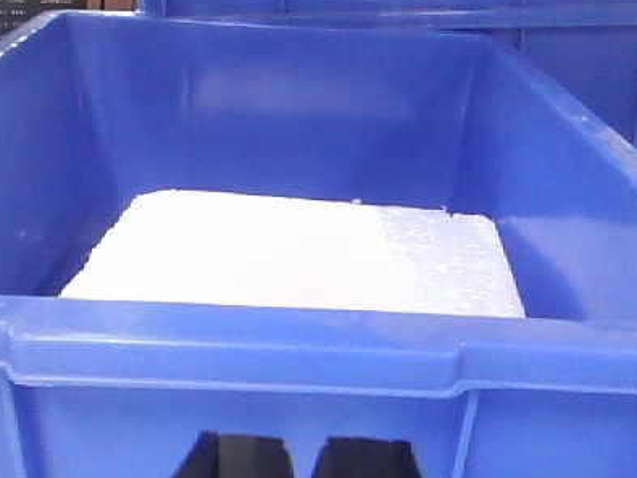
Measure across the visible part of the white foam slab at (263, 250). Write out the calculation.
Physical size ≈ 25.8 cm
Endpoints: (99, 243), (507, 261)
Apparent size = √((507 - 99)² + (261 - 243)²) = 408 px
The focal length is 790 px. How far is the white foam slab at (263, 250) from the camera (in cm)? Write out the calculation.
Distance = focal length · physical size / apparent size = 790 · 25.8 / 408 = 50.0 cm
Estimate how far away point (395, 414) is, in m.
0.241
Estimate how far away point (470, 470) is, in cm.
25.7
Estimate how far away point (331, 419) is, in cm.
24.2
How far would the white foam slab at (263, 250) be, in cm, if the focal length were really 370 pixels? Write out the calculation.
Distance = focal length · physical size / apparent size = 370 · 25.8 / 408 = 23.4 cm
